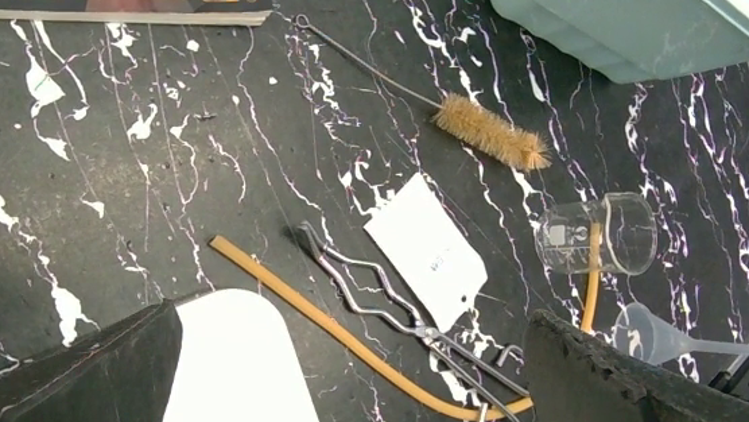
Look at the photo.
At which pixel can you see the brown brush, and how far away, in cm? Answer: (489,134), 40 centimetres
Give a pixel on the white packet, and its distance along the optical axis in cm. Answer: (426,251), 39 centimetres
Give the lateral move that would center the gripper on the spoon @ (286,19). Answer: Not found.
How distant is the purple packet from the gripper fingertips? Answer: Not found.
